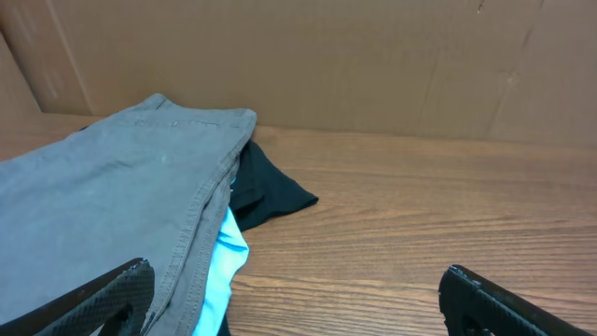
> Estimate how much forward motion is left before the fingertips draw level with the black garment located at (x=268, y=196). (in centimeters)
approximately 27.2 cm
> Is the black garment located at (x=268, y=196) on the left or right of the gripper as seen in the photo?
left
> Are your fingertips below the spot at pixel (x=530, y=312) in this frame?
no
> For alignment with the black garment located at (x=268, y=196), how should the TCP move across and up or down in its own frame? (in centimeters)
left: 4.2 cm and down: 13.6 cm
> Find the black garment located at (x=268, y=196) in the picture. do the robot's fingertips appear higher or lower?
lower
